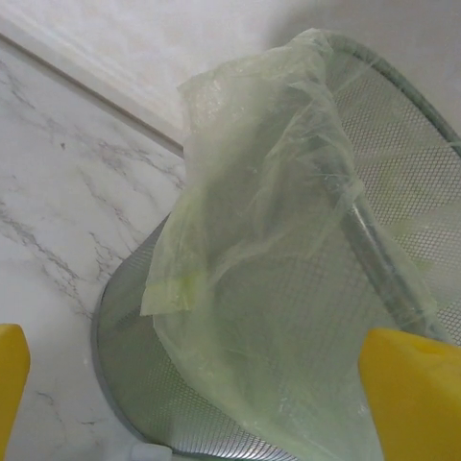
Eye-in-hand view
The lateral offset of the liner @ (269, 239) from the gripper fingertips is 28 millimeters to the right.
Measured along the approach axis, the fingertips are short of the liner @ (269, 239) by 52 millimeters.
